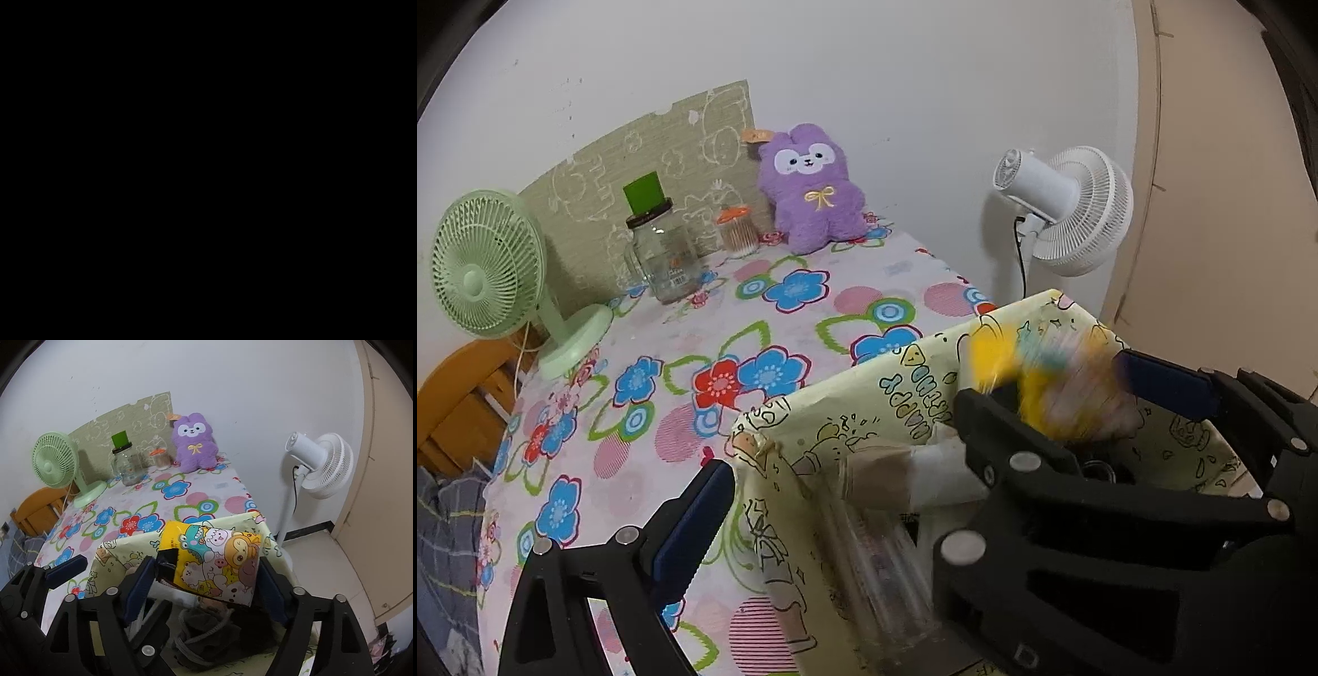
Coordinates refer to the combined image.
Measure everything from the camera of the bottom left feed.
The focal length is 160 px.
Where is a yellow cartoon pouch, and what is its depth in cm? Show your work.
Pixel: (214, 560)
Edge pixels: (202, 595), (213, 527)
Apparent span = sqrt((213 - 202)**2 + (595 - 527)**2) = 69 px
True span ~ 4.6 cm
Depth = focal length * true span / apparent span = 160 * 4.6 / 69 = 10.7 cm
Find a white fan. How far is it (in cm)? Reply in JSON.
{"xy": [317, 464], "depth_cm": 46.1}
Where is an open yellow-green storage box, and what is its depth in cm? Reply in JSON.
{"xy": [123, 547], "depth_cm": 16.6}
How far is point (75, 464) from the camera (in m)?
0.368
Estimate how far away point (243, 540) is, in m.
0.101
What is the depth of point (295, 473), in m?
0.531
